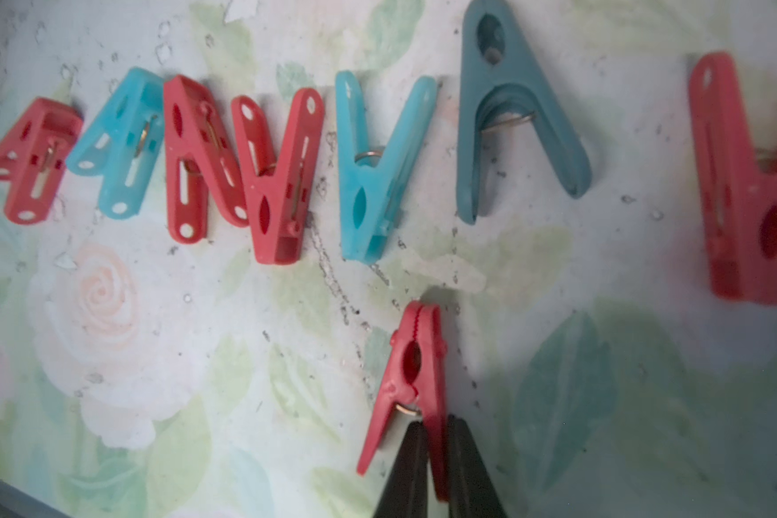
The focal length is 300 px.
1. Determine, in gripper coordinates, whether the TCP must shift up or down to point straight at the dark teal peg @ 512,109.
up
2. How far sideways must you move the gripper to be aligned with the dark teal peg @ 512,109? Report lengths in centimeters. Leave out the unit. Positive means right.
2.3
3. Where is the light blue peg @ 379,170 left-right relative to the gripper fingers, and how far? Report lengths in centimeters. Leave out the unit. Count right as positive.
-1.6
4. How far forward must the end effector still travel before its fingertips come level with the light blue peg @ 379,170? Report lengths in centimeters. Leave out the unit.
2.9
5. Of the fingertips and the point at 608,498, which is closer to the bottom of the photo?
The point at 608,498.
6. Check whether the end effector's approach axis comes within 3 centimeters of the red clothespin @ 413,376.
Yes.
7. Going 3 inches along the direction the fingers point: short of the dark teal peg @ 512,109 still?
No.
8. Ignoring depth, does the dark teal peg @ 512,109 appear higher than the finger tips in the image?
Yes.
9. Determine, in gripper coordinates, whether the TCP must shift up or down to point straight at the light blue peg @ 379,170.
up
